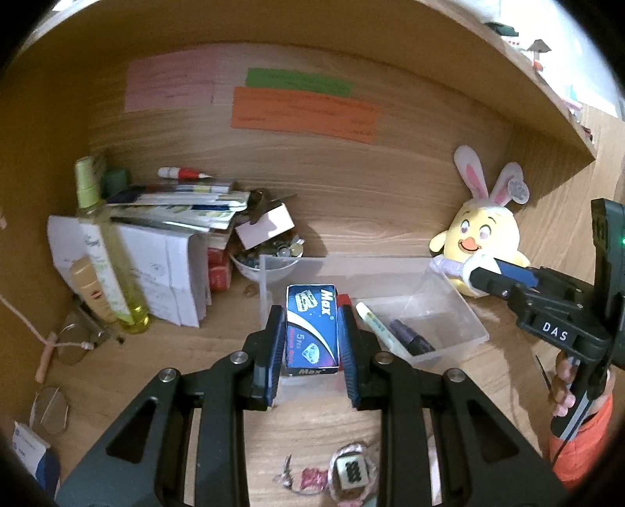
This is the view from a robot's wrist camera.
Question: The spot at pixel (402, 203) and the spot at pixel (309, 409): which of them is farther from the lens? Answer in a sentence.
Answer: It would be the spot at pixel (402, 203).

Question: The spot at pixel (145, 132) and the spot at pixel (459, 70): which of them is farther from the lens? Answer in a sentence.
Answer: It would be the spot at pixel (145, 132).

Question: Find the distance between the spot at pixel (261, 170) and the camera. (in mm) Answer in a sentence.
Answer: The spot at pixel (261, 170) sits about 329 millimeters away.

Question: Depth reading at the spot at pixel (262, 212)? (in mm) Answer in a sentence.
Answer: Its depth is about 290 millimeters.

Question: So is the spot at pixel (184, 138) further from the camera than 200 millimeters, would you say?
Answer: yes

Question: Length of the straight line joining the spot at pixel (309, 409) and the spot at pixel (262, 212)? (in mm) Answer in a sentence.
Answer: The distance is about 233 millimeters.

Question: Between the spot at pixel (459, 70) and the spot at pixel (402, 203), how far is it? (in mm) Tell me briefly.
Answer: Straight line: 252 millimeters.

